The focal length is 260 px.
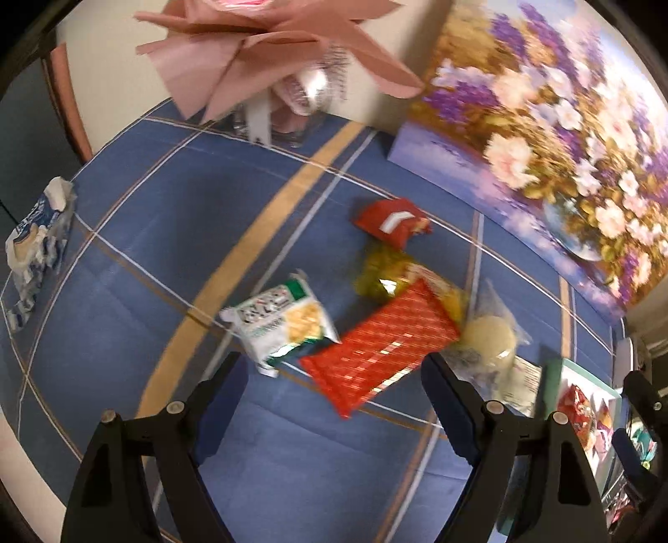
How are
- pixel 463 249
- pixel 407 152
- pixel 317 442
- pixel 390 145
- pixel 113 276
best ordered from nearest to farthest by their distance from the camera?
pixel 317 442 < pixel 113 276 < pixel 463 249 < pixel 407 152 < pixel 390 145

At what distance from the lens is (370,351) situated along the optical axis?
19.4 cm

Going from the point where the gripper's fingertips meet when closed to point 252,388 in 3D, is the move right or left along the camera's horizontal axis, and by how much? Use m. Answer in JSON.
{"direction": "left", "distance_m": 0.065}

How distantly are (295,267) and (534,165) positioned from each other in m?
0.337

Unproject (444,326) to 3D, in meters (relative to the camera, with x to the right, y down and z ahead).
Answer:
(0.091, 0.033, 0.193)

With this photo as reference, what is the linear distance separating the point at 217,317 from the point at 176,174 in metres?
0.212

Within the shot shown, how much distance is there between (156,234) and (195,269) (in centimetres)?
7.3

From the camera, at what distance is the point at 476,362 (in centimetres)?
19.4

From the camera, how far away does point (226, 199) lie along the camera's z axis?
26.0cm

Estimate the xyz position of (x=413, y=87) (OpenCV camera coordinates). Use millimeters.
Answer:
(79, -195, 187)

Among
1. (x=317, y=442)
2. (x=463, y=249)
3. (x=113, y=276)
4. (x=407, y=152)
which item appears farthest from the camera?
(x=407, y=152)

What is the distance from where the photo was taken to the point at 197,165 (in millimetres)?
278

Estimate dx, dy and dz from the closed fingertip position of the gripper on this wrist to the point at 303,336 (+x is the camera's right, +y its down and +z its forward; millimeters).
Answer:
(-22, 2, 56)

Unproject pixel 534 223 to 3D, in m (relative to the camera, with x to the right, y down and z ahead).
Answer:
(0.303, -0.095, 0.288)

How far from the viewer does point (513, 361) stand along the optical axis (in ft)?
0.699

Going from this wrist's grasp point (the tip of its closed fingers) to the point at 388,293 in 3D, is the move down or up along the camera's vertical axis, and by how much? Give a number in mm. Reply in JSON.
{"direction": "up", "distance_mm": 29}

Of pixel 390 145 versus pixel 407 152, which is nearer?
pixel 407 152

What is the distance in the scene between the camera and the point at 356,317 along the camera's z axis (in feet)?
0.748

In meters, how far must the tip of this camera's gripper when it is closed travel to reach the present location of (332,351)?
0.070

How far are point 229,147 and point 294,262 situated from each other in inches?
8.33

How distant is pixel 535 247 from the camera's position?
31.2cm

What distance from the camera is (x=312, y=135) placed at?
1.102ft

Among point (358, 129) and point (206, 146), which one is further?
point (358, 129)

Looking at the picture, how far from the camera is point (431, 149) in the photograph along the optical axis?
294 millimetres

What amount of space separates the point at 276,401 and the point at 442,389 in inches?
5.59

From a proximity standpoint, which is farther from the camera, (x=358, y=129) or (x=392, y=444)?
(x=358, y=129)

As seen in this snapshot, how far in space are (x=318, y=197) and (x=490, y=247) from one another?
237mm
